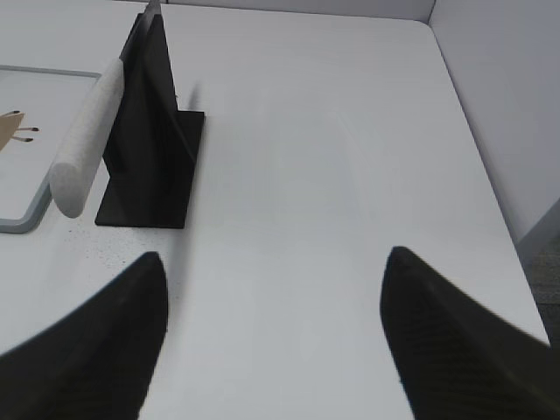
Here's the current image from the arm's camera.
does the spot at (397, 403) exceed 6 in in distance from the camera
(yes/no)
yes
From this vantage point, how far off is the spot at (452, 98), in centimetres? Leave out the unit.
54.1
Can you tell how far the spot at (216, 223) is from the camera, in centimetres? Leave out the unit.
40.0
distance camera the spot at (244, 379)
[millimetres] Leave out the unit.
316
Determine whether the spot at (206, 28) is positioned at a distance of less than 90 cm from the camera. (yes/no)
yes
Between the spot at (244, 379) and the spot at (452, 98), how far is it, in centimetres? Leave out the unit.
41.8
